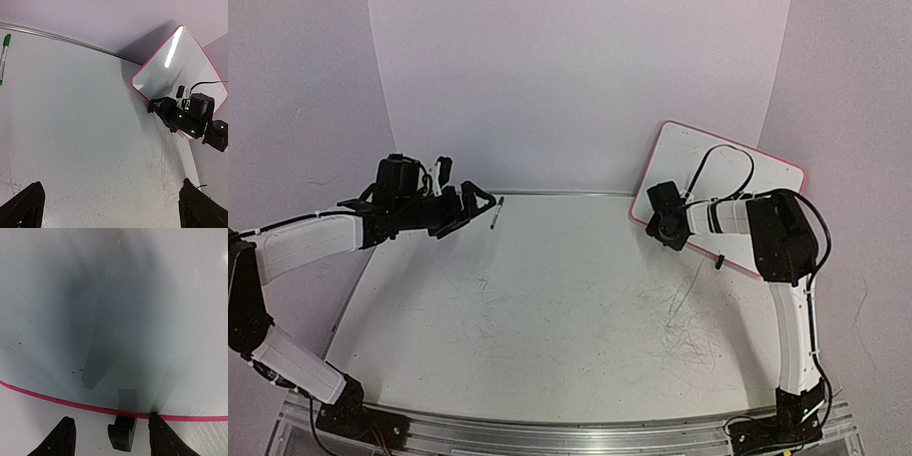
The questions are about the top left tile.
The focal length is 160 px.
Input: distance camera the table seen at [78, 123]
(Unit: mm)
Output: About 366 mm.
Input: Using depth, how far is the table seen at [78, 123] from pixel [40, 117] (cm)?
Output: About 9.3 cm.
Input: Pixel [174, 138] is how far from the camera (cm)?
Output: About 65.7 cm.
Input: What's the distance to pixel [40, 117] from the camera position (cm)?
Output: About 30.6 cm.
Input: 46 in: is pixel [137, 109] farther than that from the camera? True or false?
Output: False.
